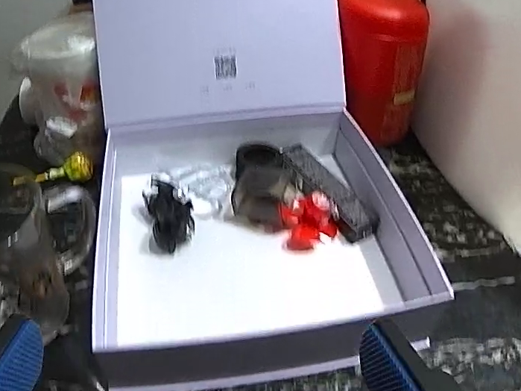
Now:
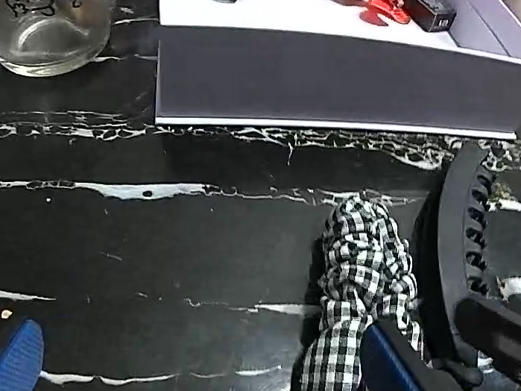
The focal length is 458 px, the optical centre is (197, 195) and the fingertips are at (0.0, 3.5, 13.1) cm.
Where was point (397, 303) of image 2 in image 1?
out of view
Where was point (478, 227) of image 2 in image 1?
out of view
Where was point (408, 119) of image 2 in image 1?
[318, 362]
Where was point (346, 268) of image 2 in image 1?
out of view
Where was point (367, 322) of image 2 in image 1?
out of view
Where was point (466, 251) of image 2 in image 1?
out of view
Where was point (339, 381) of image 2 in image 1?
out of view
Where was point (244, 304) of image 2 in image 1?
out of view
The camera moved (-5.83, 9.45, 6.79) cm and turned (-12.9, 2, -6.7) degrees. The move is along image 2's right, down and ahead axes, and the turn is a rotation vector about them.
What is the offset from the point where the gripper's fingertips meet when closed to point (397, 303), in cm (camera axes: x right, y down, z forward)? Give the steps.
In image 1: out of view, so can't triangulate
Estimated depth: about 15.3 cm
Right of the camera: about 7.3 cm
Down from the camera: about 3.9 cm
From the fingertips = (right, down, depth) - fingertips = (7.3, 3.9, 15.3) - (0.0, 3.5, 13.1) = (7.3, 0.4, 2.2) cm
Would closing now pinch that exact spot? no
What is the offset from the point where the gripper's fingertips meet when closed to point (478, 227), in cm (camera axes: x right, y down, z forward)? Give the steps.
In image 1: out of view, so can't triangulate
Estimated depth: about 18.3 cm
Right of the camera: about 13.0 cm
Down from the camera: about 1.4 cm
From the fingertips = (right, down, depth) - fingertips = (13.0, 1.4, 18.3) - (0.0, 3.5, 13.1) = (13.0, -2.1, 5.2) cm
Would closing now pinch that exact spot? no
